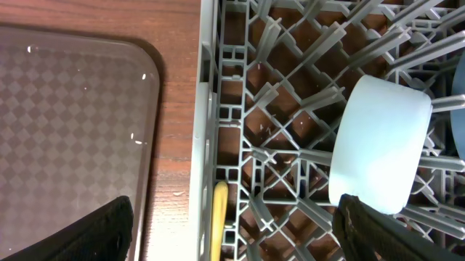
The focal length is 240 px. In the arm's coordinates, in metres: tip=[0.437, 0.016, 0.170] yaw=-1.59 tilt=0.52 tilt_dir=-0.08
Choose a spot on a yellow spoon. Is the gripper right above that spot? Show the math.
Yellow spoon: pixel (219, 218)
Going straight down, the gripper lands at: (225, 174)
Error right in the image ≈ -0.006 m
Error up in the image ≈ -0.043 m
Image right, in the arm's axes = (cos(yaw), sin(yaw)) = (cos(-1.59), sin(-1.59)) = (-0.019, -1.000)
Image up, in the arm's axes = (-sin(yaw), cos(yaw)) = (1.000, -0.019)
Move = error right × image right + error up × image up = -0.006 × (-0.019, -1.000) + (-0.043) × (1.000, -0.019) = (-0.043, 0.007) m
Goal = tip + move = (0.437, 0.016) + (-0.043, 0.007) = (0.394, 0.023) m
Length of the move = √((-0.043)² + 0.007²) = 0.044 m
Lined up (within 0.02 m)? 0.044 ≥ 0.02, so no
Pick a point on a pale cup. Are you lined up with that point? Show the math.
Pale cup: pixel (381, 146)
Going straight down, the gripper lands at: (225, 174)
Error right in the image ≈ 0.102 m
Error up in the image ≈ 0.029 m
Image right, in the arm's axes = (cos(yaw), sin(yaw)) = (cos(-1.59), sin(-1.59)) = (-0.019, -1.000)
Image up, in the arm's axes = (-sin(yaw), cos(yaw)) = (1.000, -0.019)
Move = error right × image right + error up × image up = 0.102 × (-0.019, -1.000) + 0.029 × (1.000, -0.019) = (0.027, -0.103) m
Goal = tip + move = (0.437, 0.016) + (0.027, -0.103) = (0.464, -0.087) m
Length of the move = √(0.027² + (-0.103)²) = 0.106 m
Lined up (within 0.02 m)? 0.106 ≥ 0.02, so no
